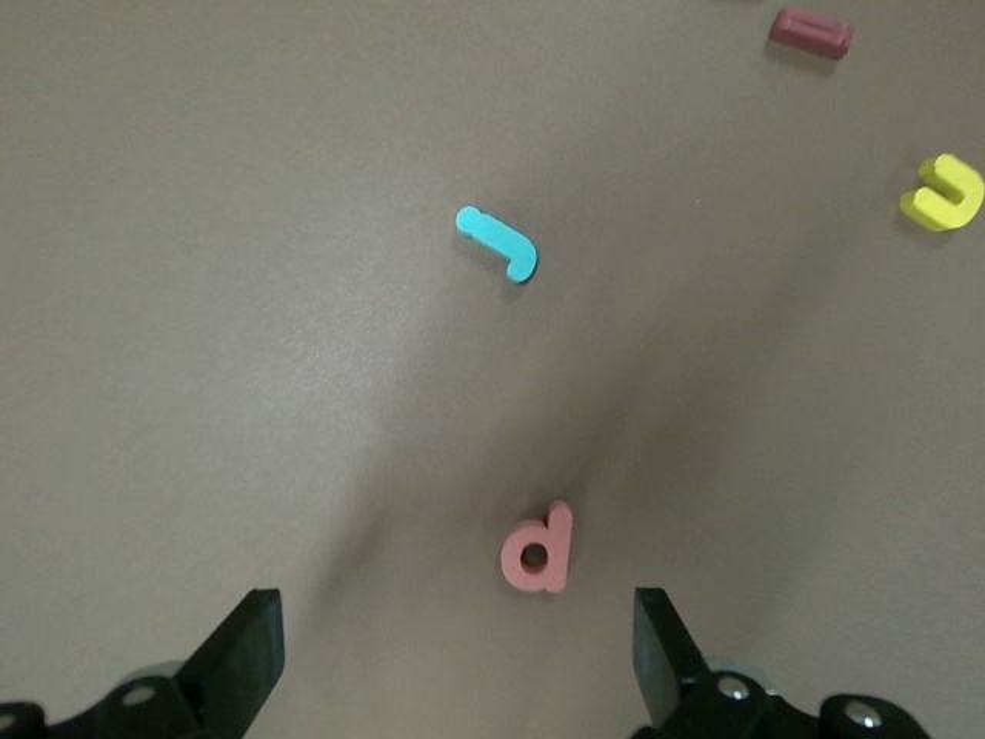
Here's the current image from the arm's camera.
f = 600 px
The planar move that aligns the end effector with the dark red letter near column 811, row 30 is 12.6 centimetres to the right and 18.4 centimetres up.
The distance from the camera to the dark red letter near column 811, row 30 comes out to 21.7 centimetres.
